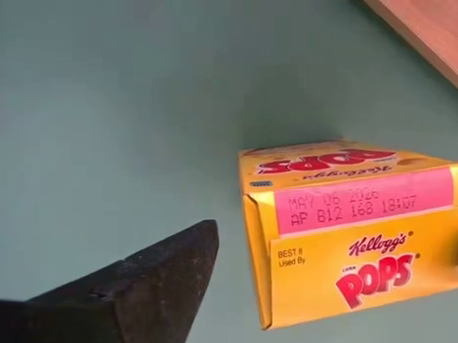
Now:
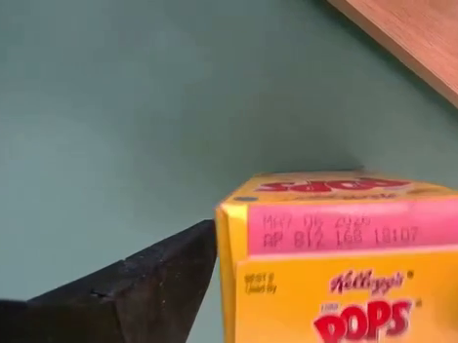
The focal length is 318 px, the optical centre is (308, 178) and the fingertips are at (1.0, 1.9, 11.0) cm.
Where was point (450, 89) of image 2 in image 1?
[452, 70]
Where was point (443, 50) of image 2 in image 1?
[449, 31]
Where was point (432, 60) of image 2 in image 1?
[437, 42]
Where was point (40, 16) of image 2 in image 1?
out of view
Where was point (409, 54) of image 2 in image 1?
[415, 35]
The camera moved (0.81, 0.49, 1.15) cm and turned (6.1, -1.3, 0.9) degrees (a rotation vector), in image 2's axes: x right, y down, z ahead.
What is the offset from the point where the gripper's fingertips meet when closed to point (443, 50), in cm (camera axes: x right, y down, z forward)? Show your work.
Match in image 1: (449, 31)
Lens distortion: small
With the camera's turn undone = (449, 31) rotated by (-6.1, 1.3, -0.9) degrees = (450, 67)
Shift in y = 67 - 50 = 17 px
Pixels from centre = 67 - 178 = -111 px
Depth = (focal length * move down - pixels from centre * move ahead) / shift = (318 * 0.49 - (-111) * 1.15) / 17 = (155.82 - (-127.65)) / 17 = 283.47 / 17 = 16.7 cm
Right of the camera = (x - centre x) * depth / focal length = (443 - 308) * 16.7 / 318 = 7.1 cm
Down from the camera = (y - centre y) * depth / focal length = (50 - 178) * 16.7 / 318 = -6.7 cm
Offset = (right, down, depth) - fingertips = (7.1, -6.7, 16.7) - (1.0, 1.9, 11.0) = (6.1, -8.6, 5.7) cm
Between the fingers? no
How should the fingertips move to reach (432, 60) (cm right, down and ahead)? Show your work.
Match in image 1: (437, 42)
Lens distortion: small
With the camera's turn undone = (437, 42) rotated by (-6.1, 1.3, -0.9) degrees = (438, 77)
Shift in y = 77 - 60 = 17 px
Pixels from centre = 77 - 178 = -101 px
Depth = (focal length * move down - pixels from centre * move ahead) / shift = (318 * 0.49 - (-101) * 1.15) / 17 = (155.82 - (-116.15)) / 17 = 271.97 / 17 = 16.0 cm
Right of the camera = (x - centre x) * depth / focal length = (432 - 308) * 16.0 / 318 = 6.2 cm
Down from the camera = (y - centre y) * depth / focal length = (60 - 178) * 16.0 / 318 = -5.9 cm
Offset = (right, down, depth) - fingertips = (6.2, -5.9, 16.0) - (1.0, 1.9, 11.0) = (5.2, -7.8, 5.0) cm
Between the fingers? no
